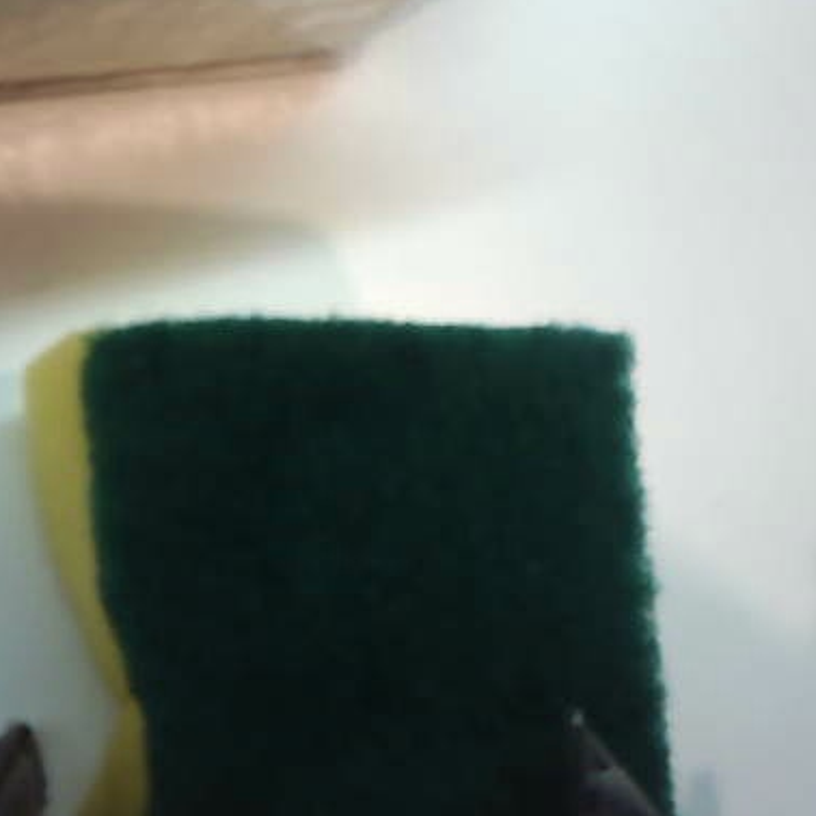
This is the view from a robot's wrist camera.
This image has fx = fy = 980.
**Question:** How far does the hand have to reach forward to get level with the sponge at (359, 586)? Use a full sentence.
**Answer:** The forward offset of the sponge at (359, 586) from the gripper's fingertips along the approach axis is 1.2 centimetres.

